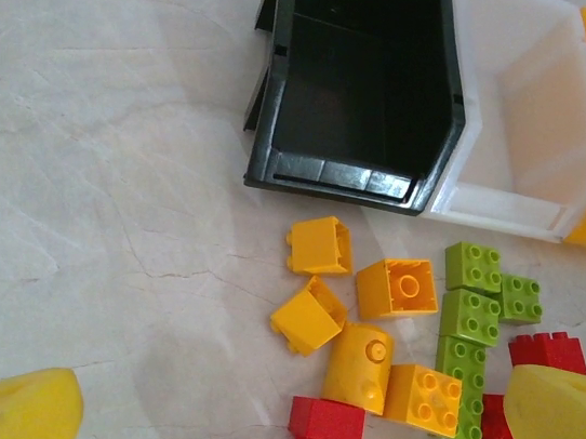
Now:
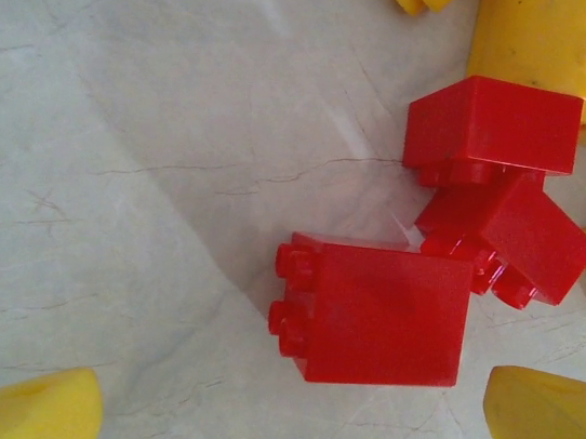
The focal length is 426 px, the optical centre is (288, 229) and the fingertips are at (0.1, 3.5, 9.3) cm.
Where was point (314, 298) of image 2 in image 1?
out of view
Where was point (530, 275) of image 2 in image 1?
out of view
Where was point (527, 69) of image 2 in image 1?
[343, 391]
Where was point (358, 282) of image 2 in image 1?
out of view
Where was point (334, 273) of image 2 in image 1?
out of view
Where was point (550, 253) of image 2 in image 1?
out of view
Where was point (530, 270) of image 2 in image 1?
out of view
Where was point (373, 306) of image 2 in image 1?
out of view
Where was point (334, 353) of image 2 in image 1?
out of view
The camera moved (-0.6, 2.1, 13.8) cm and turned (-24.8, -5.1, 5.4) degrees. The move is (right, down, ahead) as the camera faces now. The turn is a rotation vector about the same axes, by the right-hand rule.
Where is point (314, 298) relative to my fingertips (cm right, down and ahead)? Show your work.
Match in image 1: out of view, so can't triangulate
Depth by eye: about 9.3 cm
Right of the camera = (x - centre x) * depth / focal length = (314 - 288) * 9.3 / 426 = 0.6 cm
Down from the camera = (y - centre y) * depth / focal length = (298 - 229) * 9.3 / 426 = 1.5 cm
From the fingertips = (right, down, depth) - fingertips = (0.6, 1.5, 9.3) - (0.1, 3.5, 9.3) = (0.5, -2.0, 0.0) cm
Would closing now pinch that exact spot? maybe
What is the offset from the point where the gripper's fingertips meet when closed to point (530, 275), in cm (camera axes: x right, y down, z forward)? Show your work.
Match in image 1: out of view, so can't triangulate
Depth by eye: about 10.4 cm
Right of the camera = (x - centre x) * depth / focal length = (530 - 288) * 10.4 / 426 = 5.9 cm
Down from the camera = (y - centre y) * depth / focal length = (275 - 229) * 10.4 / 426 = 1.1 cm
From the fingertips = (right, down, depth) - fingertips = (5.9, 1.1, 10.4) - (0.1, 3.5, 9.3) = (5.8, -2.4, 1.1) cm
Would closing now pinch that exact spot? no
